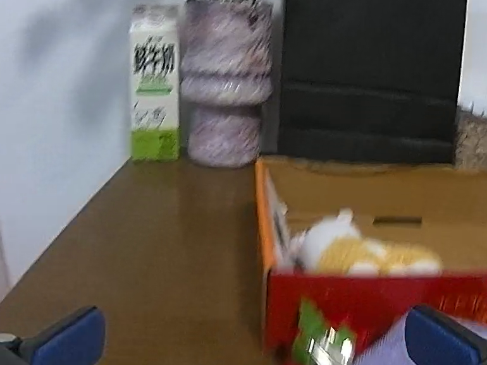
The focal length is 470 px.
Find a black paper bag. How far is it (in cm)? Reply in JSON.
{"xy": [374, 60], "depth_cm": 62.9}
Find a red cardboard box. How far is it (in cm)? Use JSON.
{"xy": [450, 297], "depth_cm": 30.4}
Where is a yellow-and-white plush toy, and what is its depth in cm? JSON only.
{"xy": [361, 250], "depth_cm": 34.9}
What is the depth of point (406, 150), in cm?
66.3
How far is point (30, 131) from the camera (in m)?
0.825
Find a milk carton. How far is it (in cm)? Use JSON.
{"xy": [155, 83], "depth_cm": 67.5}
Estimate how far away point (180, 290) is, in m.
0.399
